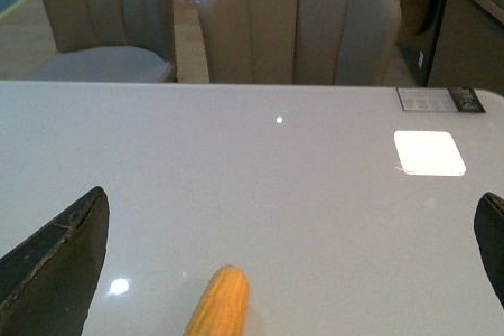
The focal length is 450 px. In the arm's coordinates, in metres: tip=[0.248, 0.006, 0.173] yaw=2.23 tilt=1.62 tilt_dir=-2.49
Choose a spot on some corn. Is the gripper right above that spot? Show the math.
Corn: at (212, 320)
Going straight down, the gripper lands: below the image
Offset right in the image ≈ -0.051 m
Offset up in the image ≈ 0.171 m
Image right, in the arm's axes = (cos(yaw), sin(yaw)) = (cos(2.23), sin(2.23)) = (-0.612, 0.790)
Image up, in the arm's axes = (-sin(yaw), cos(yaw)) = (-0.790, -0.612)
Move = offset right · image right + offset up · image up = -0.051 · (-0.612, 0.790) + 0.171 · (-0.790, -0.612) = (-0.104, -0.145) m
Target = tip + move = (0.248, 0.006) + (-0.104, -0.145) = (0.144, -0.139) m
Distance to move = √((-0.104)² + (-0.145)²) = 0.178 m
Lined up (within 0.02 m)? 0.178 ≥ 0.02, so no
